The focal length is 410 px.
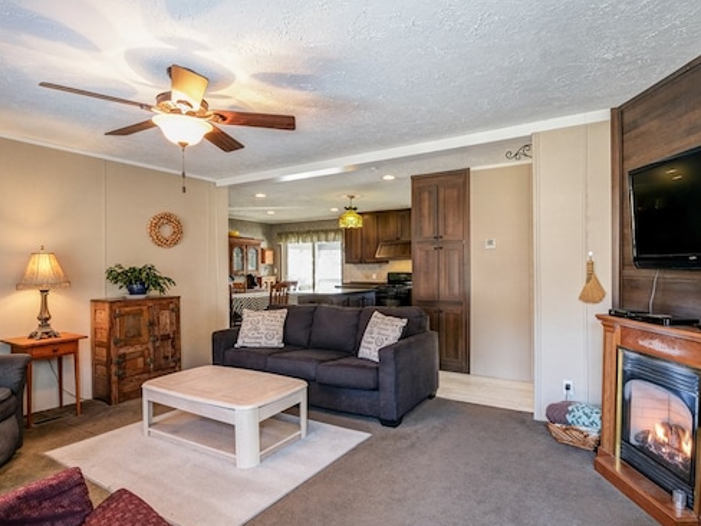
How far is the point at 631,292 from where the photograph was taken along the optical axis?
2.87 metres

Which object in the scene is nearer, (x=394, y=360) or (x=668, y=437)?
(x=668, y=437)

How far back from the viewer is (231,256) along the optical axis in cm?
937

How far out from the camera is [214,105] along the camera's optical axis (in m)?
3.06

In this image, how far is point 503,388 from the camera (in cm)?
433

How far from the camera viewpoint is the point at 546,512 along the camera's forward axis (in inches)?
83.2

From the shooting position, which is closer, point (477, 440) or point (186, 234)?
point (477, 440)

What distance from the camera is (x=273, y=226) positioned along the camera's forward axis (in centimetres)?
1083

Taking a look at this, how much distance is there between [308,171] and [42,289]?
2.75 meters

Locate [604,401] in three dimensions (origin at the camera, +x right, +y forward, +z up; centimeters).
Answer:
(167, 260, -91)

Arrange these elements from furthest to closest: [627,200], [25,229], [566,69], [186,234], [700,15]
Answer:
1. [186,234]
2. [25,229]
3. [627,200]
4. [566,69]
5. [700,15]

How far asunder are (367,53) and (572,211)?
2.06 m

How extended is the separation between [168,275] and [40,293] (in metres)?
1.31

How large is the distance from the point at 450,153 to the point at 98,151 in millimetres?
3508

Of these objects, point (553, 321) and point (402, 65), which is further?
point (553, 321)

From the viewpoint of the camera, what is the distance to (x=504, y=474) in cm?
251

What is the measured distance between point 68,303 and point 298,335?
223 centimetres

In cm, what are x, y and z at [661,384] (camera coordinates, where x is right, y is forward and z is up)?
(171, 214, -67)

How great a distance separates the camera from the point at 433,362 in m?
3.93

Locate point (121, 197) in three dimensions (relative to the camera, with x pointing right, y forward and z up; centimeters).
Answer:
(-245, 468, 70)

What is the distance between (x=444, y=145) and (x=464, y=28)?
1824 millimetres

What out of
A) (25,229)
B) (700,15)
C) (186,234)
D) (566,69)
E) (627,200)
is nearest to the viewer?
(700,15)

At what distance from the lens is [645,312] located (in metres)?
2.46
